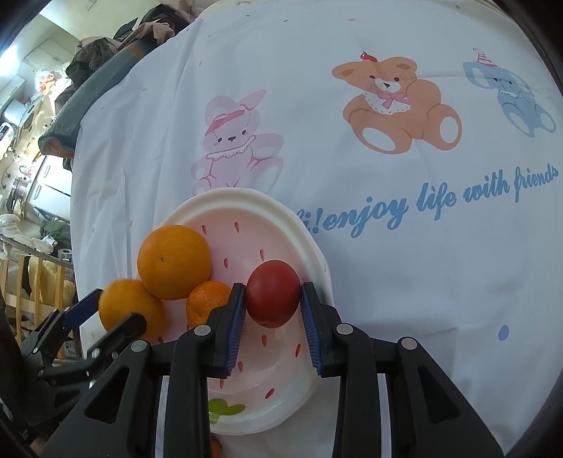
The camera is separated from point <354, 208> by 13.6 centimeters.
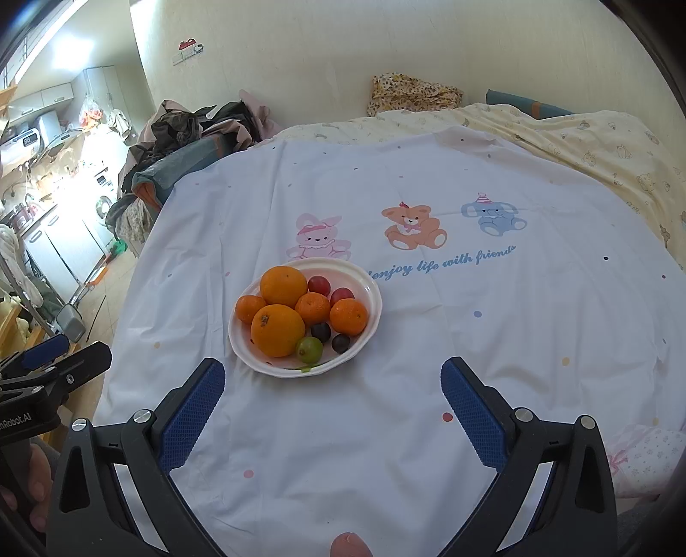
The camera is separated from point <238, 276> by 41.9 centimeters.
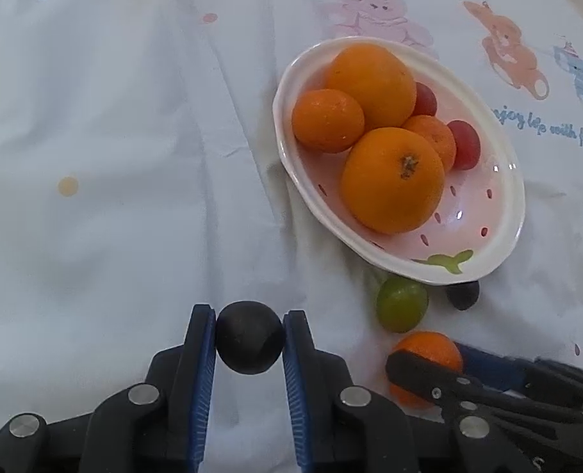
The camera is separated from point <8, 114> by 17.4 centimeters.
